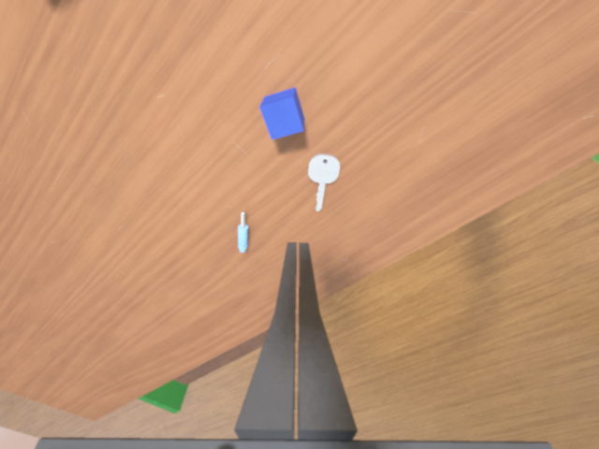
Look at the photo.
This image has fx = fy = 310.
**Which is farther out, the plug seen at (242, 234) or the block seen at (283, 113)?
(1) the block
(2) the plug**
2

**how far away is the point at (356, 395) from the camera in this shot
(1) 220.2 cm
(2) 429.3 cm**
1

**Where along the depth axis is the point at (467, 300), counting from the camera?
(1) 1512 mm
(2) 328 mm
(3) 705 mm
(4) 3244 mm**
1

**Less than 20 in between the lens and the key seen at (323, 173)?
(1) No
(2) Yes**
2

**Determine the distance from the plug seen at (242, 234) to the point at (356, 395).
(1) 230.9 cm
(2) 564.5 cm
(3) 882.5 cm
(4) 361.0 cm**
1

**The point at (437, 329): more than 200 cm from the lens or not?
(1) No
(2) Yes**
1

